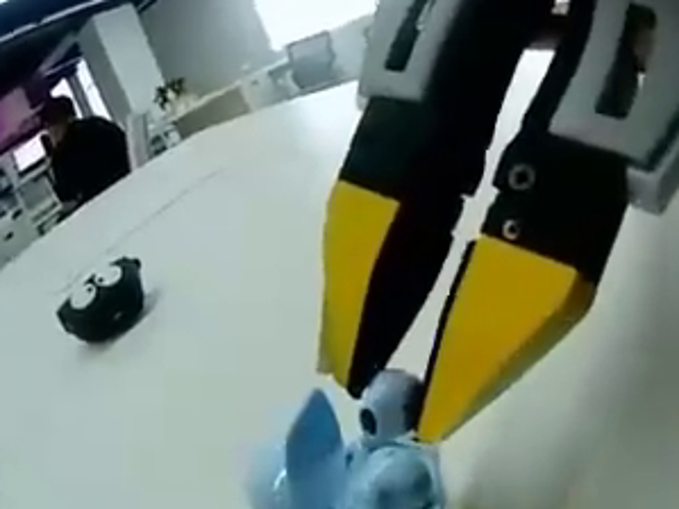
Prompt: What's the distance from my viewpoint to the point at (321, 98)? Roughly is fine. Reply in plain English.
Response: Along the camera's viewing axis, the point at (321, 98) is 88 cm out.

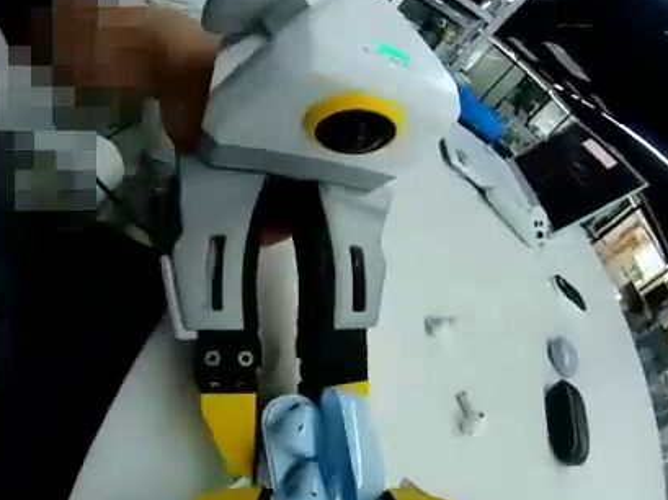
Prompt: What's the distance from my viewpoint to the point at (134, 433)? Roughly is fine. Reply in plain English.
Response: Along the camera's viewing axis, the point at (134, 433) is 11 cm out.

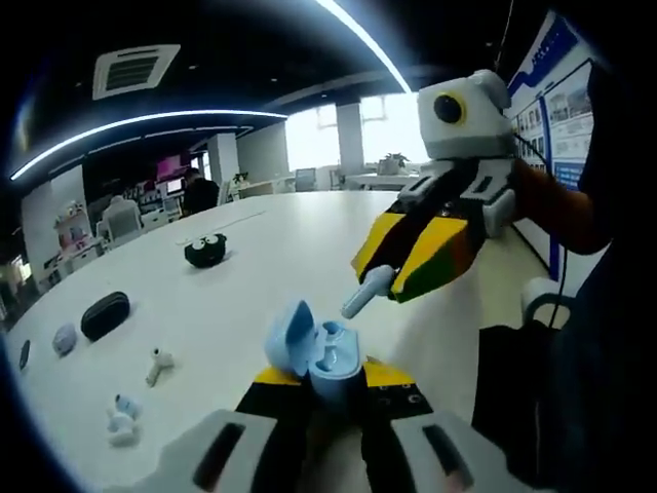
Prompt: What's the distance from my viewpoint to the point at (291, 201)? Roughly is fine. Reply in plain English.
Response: Along the camera's viewing axis, the point at (291, 201) is 78 cm out.

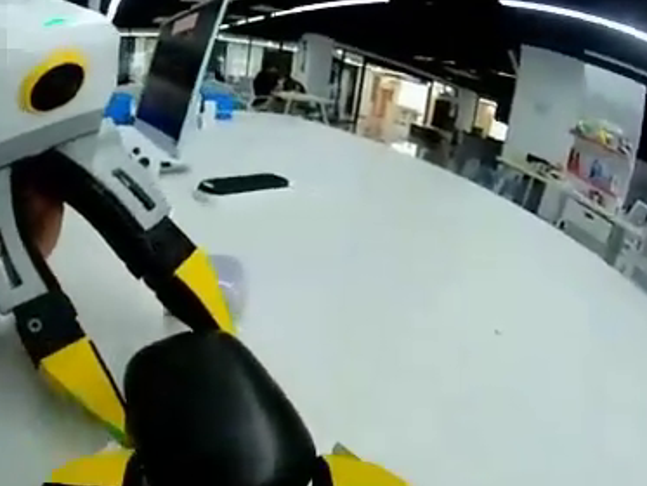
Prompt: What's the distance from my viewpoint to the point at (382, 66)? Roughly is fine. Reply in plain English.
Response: Along the camera's viewing axis, the point at (382, 66) is 560 cm out.

